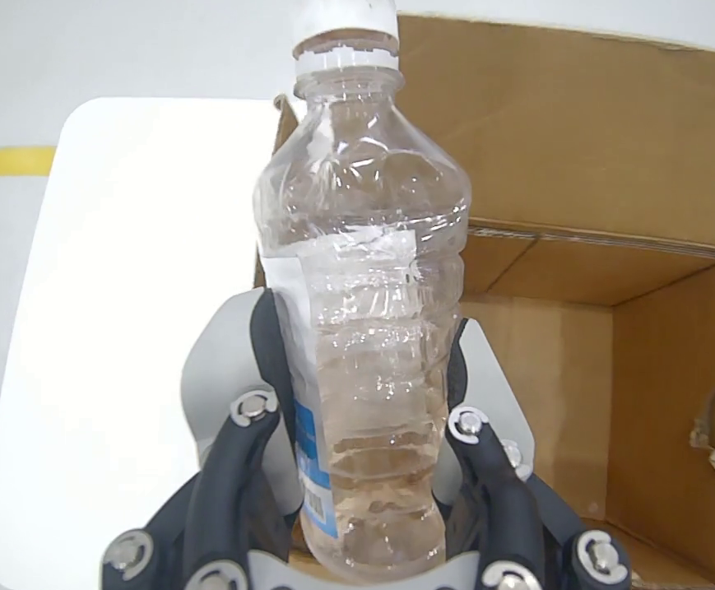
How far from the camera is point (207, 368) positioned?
0.327 ft

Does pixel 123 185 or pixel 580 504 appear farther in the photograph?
pixel 123 185

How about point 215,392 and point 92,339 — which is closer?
point 215,392

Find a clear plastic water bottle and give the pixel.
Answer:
[360, 219]

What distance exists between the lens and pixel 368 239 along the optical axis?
4.10 inches

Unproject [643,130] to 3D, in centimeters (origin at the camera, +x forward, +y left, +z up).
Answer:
(22.2, -16.4, 9.5)

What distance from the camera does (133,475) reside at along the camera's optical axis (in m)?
0.404

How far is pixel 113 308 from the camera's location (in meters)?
0.450

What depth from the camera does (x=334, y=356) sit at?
0.109m

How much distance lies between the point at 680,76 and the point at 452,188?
0.187m

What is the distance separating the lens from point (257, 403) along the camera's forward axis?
0.090 metres

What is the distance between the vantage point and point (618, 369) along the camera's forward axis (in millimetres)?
392

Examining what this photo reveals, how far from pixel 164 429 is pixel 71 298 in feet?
0.630

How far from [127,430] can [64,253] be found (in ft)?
0.747

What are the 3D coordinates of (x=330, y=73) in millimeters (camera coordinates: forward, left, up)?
(110, 7, 60)

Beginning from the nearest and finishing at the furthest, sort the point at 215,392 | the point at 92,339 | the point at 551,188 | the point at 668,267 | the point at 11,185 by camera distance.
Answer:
the point at 215,392, the point at 551,188, the point at 668,267, the point at 92,339, the point at 11,185

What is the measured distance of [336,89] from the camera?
0.364 ft

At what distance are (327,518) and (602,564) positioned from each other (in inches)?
3.20
